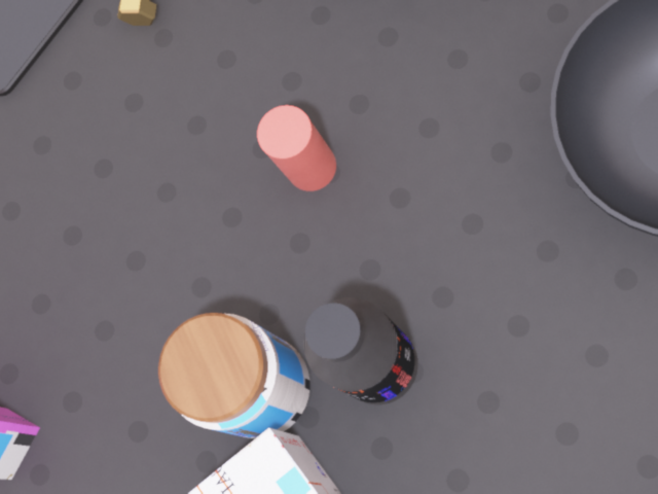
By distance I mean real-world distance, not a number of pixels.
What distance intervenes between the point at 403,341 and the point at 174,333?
136mm

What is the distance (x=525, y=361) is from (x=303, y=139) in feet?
0.651

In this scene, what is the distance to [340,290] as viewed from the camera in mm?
748

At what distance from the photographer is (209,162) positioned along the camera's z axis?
79.1 centimetres

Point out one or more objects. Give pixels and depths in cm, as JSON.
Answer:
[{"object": "cylinder", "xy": [296, 147], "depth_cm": 69.9}, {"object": "bottle", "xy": [360, 351], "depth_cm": 61.2}, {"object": "jar", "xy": [232, 376], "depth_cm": 63.6}]

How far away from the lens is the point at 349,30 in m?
0.791

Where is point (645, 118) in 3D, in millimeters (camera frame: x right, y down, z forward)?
(205, -83, 726)

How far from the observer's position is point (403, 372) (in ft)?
2.230

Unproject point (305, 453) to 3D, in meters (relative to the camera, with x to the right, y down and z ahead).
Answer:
(-0.015, 0.130, 0.709)

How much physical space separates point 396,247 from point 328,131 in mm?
97

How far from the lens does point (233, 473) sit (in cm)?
66.1

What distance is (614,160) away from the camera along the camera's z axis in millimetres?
721

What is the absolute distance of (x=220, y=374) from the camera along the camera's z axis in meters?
0.638

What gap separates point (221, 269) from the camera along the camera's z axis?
0.770m
